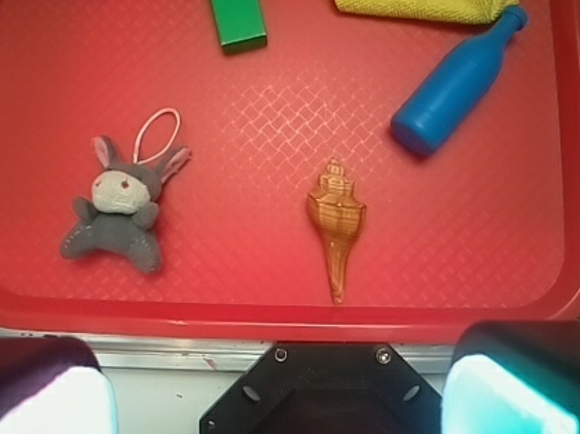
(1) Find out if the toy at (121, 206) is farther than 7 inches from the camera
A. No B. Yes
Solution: B
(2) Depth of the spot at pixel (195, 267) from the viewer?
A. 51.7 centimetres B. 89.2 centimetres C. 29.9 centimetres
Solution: C
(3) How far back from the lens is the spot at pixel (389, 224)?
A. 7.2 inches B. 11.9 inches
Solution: B
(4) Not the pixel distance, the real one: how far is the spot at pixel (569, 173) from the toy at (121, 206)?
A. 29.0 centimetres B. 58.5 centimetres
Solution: A
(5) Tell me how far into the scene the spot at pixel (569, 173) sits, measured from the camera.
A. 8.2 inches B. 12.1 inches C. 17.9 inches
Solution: B
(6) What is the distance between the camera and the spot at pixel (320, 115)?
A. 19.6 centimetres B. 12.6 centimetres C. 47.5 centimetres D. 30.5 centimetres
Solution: D
